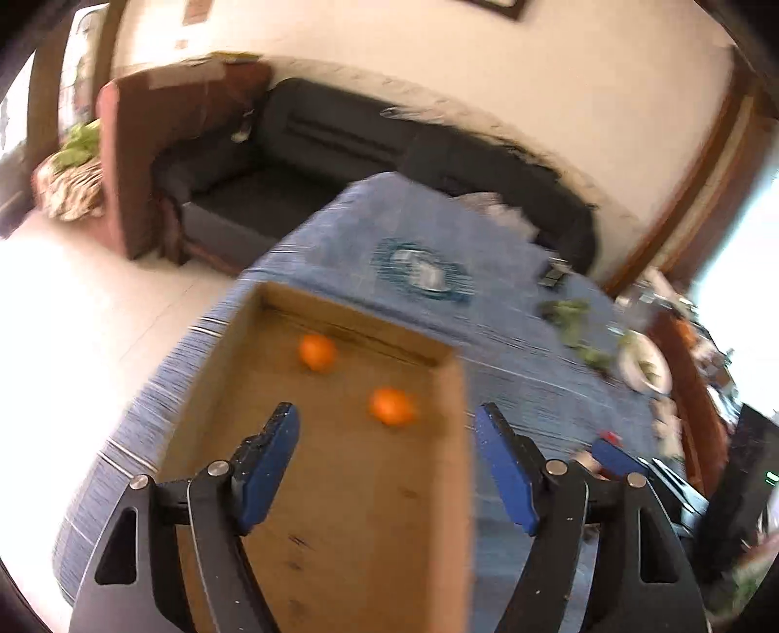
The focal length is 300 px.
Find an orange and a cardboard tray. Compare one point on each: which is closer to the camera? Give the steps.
Orange: pixel (317, 350), depth ~ 24.4 cm
Cardboard tray: pixel (363, 541), depth ~ 17.4 cm
Depths: 17.4 < 24.4
Closer: cardboard tray
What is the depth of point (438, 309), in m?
0.385
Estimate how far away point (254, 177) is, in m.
1.157
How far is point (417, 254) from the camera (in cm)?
45.0
